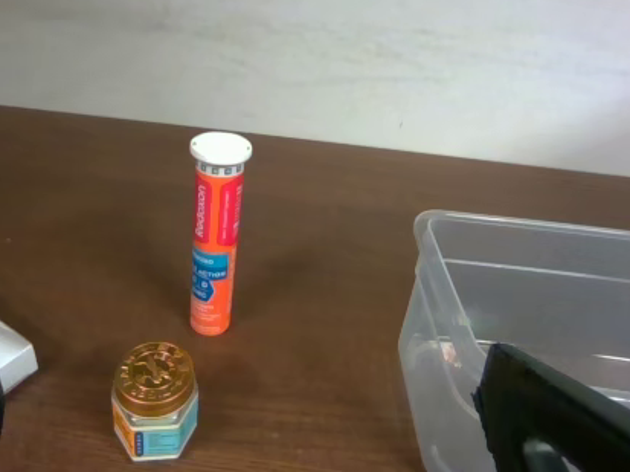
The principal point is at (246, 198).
Determine where the gold-capped jar lies with respect to the gripper's fingertips, reporting x, y, z in inches with camera axes x forward, y left, z up.

[5.5, 1.7, -2.2]

